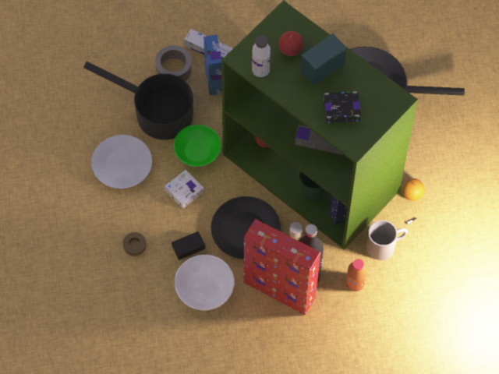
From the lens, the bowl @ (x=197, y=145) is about 4.8 meters away.
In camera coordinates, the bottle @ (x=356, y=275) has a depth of 4.5 meters.
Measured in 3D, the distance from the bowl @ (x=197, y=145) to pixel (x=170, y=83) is 0.2 meters.
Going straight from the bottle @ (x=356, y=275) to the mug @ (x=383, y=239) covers 0.2 meters.
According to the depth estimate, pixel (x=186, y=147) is 4.8 meters from the camera.
